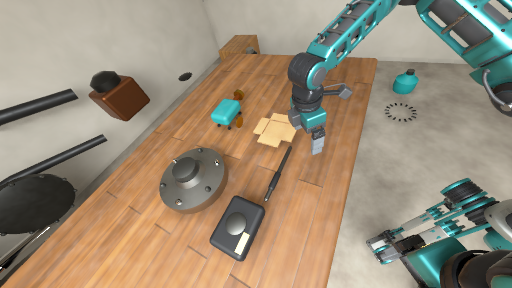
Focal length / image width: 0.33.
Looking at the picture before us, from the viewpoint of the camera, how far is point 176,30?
2.380 meters

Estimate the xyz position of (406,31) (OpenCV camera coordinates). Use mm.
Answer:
(1556, -1163, 1879)

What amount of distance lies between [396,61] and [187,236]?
8.910 feet

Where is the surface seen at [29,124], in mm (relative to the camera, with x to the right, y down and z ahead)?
(-1845, -159, 1481)

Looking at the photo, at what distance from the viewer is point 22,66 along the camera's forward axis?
4.534ft

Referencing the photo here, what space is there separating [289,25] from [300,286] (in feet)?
8.816

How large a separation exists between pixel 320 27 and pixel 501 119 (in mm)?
1845

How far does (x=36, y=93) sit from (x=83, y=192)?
100.5 centimetres

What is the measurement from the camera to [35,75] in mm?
1447

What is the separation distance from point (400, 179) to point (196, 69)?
9.336 ft

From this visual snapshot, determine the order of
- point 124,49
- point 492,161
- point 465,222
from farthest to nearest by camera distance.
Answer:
1. point 124,49
2. point 492,161
3. point 465,222

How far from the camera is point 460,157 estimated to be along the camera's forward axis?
4.337ft

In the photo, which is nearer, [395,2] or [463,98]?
[395,2]

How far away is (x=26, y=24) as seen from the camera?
1352mm

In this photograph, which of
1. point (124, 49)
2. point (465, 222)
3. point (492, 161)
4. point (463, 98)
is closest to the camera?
point (465, 222)

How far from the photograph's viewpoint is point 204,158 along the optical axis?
2.298 feet

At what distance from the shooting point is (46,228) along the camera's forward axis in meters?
1.299

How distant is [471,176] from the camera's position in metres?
1.233

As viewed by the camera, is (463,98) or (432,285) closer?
(432,285)

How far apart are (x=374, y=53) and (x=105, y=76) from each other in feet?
9.049

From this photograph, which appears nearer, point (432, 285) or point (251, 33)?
point (432, 285)

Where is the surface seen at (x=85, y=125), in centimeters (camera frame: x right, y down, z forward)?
(-168.5, -18.3, 179.6)

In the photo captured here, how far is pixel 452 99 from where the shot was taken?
1.638 metres
